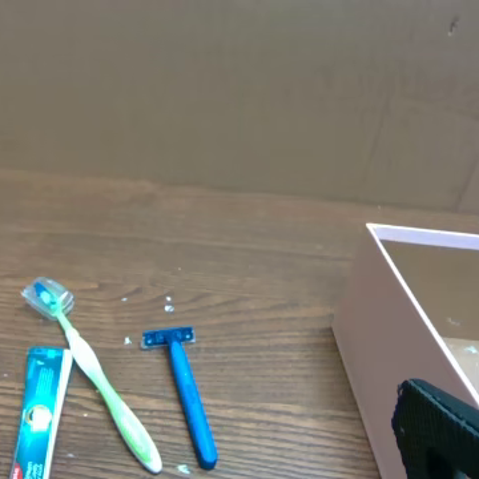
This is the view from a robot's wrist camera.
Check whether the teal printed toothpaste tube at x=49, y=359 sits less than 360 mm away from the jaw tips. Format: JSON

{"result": true}

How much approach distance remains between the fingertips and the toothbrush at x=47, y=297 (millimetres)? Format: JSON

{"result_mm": 222}

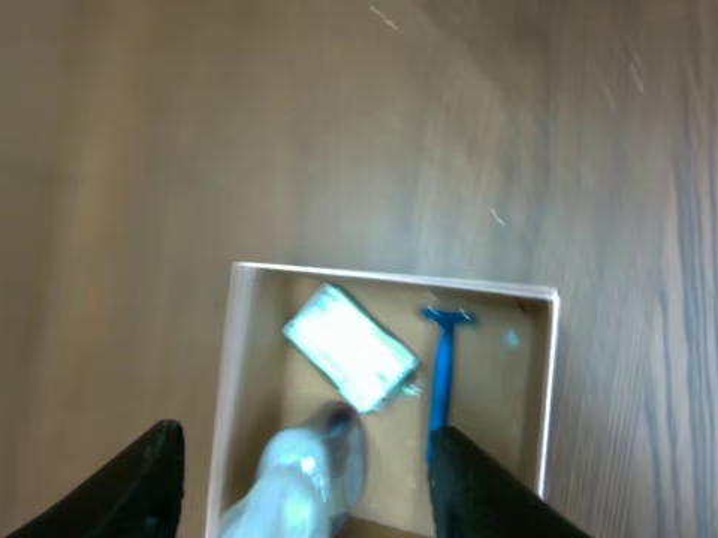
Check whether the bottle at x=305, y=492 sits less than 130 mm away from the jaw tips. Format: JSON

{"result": false}

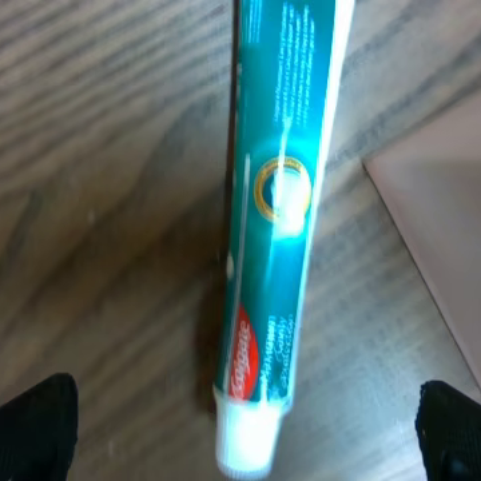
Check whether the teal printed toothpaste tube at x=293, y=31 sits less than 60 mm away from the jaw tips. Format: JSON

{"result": false}

